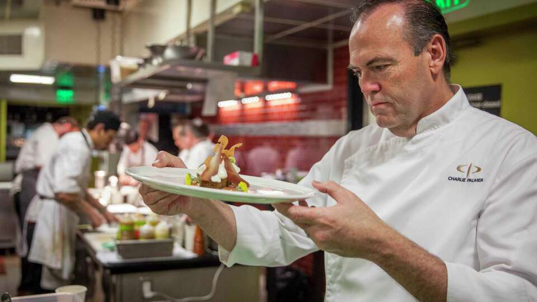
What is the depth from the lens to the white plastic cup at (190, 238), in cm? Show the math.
Edge pixels: (190, 225), (189, 251)
Actual span across the view ≈ 16.1 cm
Span in the image = sqrt((190 - 189)^2 + (251 - 225)^2) = 26 px
Focal length ≈ 490 px
Distance = focal length * actual span / span in the image = 490 * 16.1 / 26 = 303.4 cm
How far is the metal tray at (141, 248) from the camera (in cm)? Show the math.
Edge pixels: (116, 250), (173, 248)
Actual span across the view ≈ 32.7 cm
Span in the image = sqrt((173 - 116)^2 + (250 - 248)^2) = 57 px
Distance = focal length * actual span / span in the image = 490 * 32.7 / 57 = 281.1 cm
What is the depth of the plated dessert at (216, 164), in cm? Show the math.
Edge pixels: (185, 182), (248, 182)
Actual span across the view ≈ 15.8 cm
Span in the image = 248 - 185 = 63 px
Distance = focal length * actual span / span in the image = 490 * 15.8 / 63 = 122.9 cm
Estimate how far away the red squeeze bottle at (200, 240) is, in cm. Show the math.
Edge pixels: (198, 226), (198, 255)
Actual span across the view ≈ 16.8 cm
Span in the image = 255 - 226 = 29 px
Distance = focal length * actual span / span in the image = 490 * 16.8 / 29 = 283.9 cm
